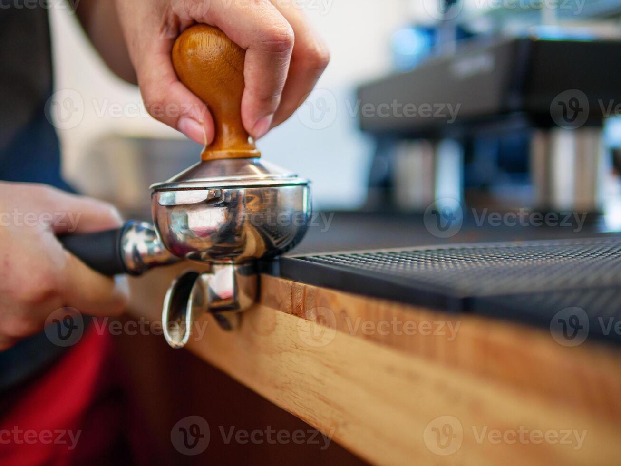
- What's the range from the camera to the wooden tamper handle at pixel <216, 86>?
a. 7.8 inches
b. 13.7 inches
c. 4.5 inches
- b.
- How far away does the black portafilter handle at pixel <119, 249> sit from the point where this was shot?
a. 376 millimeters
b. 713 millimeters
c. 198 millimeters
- a.
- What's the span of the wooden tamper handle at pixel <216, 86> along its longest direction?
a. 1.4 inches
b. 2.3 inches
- b.
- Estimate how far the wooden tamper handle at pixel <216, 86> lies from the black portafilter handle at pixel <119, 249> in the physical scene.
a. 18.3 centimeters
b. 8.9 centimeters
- b.
